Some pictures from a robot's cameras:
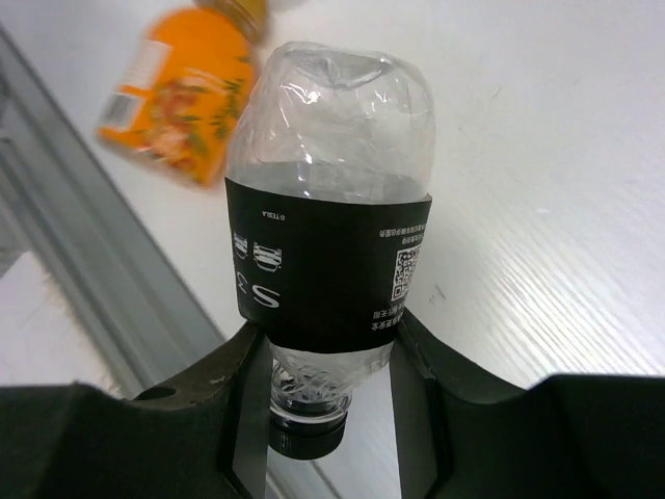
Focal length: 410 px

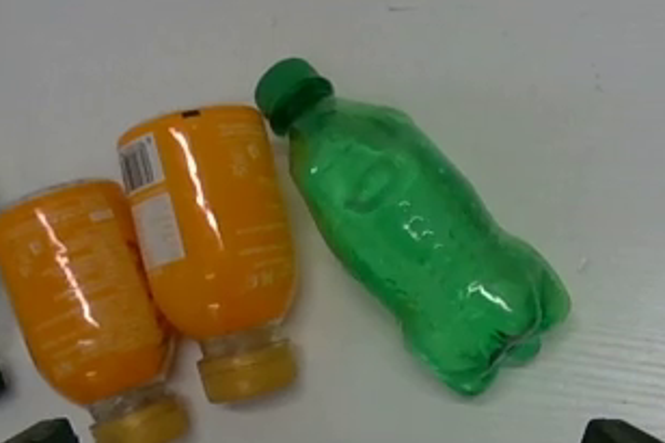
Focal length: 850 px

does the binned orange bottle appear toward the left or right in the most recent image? left
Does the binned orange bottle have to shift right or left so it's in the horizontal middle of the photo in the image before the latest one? right
